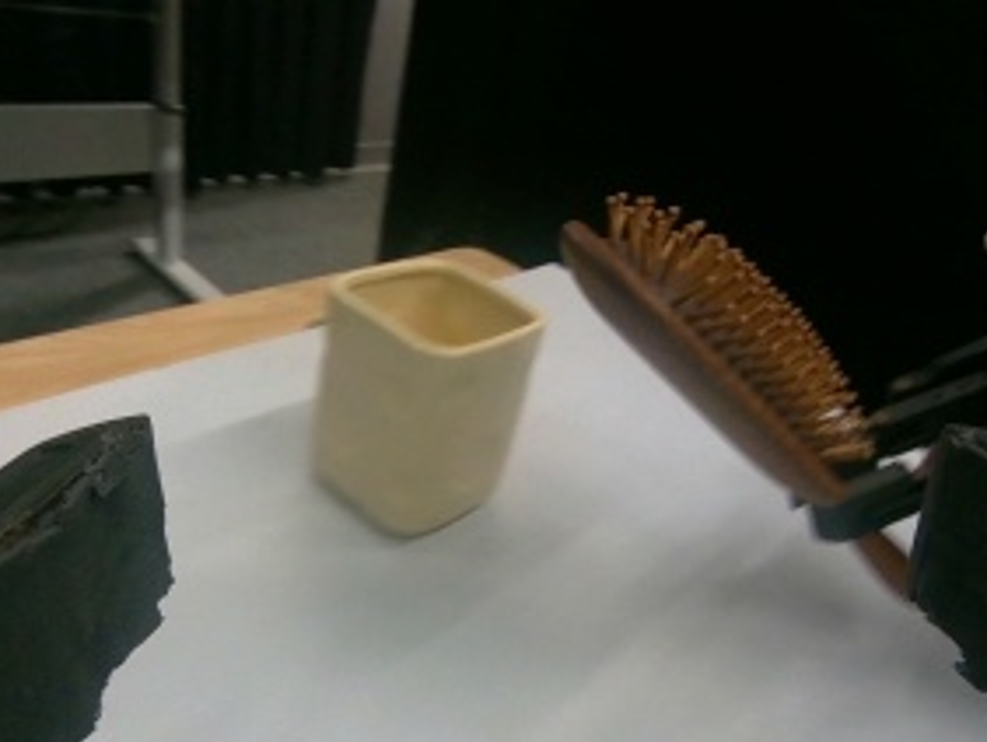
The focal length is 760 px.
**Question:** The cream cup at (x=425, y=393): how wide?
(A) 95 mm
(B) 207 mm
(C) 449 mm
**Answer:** (A)

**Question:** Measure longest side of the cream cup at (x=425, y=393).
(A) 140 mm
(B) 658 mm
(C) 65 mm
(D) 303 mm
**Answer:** (A)

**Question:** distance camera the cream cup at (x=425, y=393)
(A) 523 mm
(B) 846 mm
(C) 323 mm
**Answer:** (C)

